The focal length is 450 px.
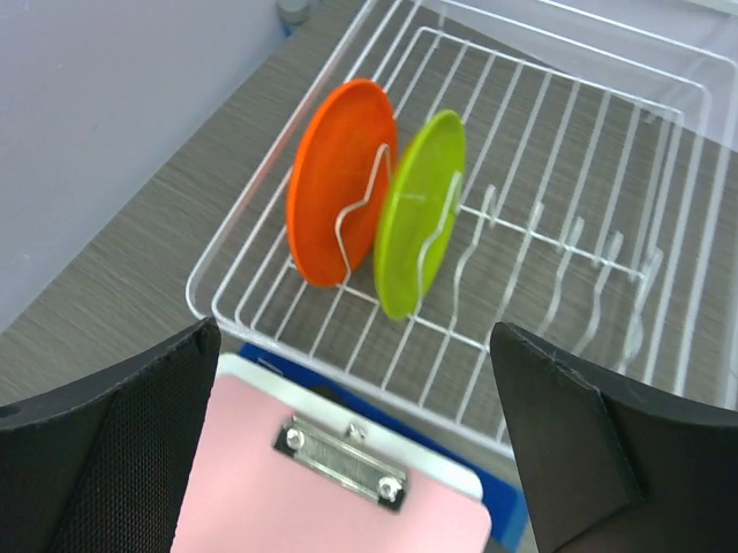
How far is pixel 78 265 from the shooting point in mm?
383

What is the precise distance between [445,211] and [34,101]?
0.985 feet

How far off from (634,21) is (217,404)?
48.1 cm

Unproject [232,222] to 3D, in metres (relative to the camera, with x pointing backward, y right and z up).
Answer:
(-0.398, -0.121, 0.049)

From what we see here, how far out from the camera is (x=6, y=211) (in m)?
0.333

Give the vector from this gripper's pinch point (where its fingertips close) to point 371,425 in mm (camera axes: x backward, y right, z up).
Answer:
(-173, 5, -86)

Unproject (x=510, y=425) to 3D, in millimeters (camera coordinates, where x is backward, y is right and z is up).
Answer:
(-133, 41, -43)

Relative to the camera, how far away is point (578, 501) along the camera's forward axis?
9.3 cm

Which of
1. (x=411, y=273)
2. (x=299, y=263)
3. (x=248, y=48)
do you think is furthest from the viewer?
(x=248, y=48)

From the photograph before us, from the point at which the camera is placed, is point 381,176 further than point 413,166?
Yes

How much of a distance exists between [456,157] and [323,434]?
217 millimetres

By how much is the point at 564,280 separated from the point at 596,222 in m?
0.068

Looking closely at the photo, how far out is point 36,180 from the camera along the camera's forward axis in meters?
0.343

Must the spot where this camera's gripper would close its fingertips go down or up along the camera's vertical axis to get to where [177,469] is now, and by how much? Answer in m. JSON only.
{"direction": "down", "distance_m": 0.030}

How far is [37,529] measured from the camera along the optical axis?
6.8 centimetres

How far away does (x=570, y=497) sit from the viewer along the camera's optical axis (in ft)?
0.316

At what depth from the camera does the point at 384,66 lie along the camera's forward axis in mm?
466

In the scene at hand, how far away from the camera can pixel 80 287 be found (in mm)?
376

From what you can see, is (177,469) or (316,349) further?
(316,349)

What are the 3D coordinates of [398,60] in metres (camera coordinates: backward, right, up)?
(-0.471, 0.030, 0.229)

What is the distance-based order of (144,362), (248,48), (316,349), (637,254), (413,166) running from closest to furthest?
1. (144,362)
2. (413,166)
3. (316,349)
4. (637,254)
5. (248,48)

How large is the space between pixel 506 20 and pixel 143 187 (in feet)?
1.286

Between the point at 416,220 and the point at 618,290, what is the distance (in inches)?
8.08

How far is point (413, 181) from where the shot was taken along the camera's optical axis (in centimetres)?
27.7

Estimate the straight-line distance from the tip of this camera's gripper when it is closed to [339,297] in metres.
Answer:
0.227

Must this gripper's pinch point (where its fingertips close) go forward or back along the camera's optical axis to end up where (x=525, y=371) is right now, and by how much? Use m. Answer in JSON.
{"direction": "back", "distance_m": 0.028}

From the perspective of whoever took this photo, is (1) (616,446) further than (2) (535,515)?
No
